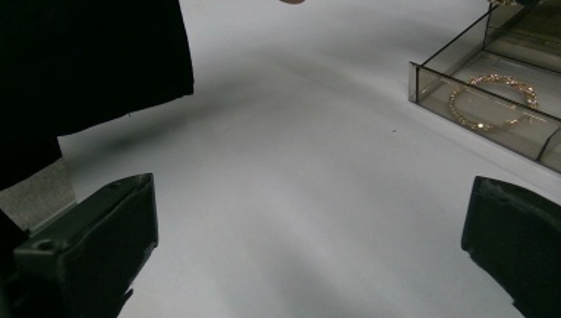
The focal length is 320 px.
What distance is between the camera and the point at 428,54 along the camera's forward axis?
0.233 metres

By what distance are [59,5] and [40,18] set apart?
0.044 feet

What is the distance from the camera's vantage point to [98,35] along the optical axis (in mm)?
193

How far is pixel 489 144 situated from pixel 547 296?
0.422ft

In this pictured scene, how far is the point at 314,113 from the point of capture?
22.6cm

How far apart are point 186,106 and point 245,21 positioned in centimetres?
13.9

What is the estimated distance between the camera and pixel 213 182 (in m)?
0.210

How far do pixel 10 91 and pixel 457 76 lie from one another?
28.1 cm

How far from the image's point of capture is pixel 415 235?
152mm

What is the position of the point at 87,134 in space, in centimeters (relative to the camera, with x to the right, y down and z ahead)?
(-17.9, -2.3, 29.1)

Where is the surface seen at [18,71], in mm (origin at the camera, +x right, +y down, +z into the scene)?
(-155, -52, 185)

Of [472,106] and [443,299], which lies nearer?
[443,299]

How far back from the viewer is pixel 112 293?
0.064 m

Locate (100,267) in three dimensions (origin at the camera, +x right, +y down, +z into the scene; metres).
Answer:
(-0.035, 0.021, 0.061)

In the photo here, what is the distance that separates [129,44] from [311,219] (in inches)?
6.24

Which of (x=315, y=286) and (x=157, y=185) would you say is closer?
(x=315, y=286)

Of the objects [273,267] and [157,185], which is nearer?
[273,267]

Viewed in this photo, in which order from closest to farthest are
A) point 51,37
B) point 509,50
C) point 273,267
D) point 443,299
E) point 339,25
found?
point 443,299 → point 273,267 → point 51,37 → point 509,50 → point 339,25

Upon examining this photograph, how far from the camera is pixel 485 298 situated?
12.8cm

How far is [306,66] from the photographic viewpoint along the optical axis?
265 mm

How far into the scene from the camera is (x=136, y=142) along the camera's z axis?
10.31 inches

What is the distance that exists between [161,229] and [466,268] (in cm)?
16.4

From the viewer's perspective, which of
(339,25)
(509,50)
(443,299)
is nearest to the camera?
(443,299)
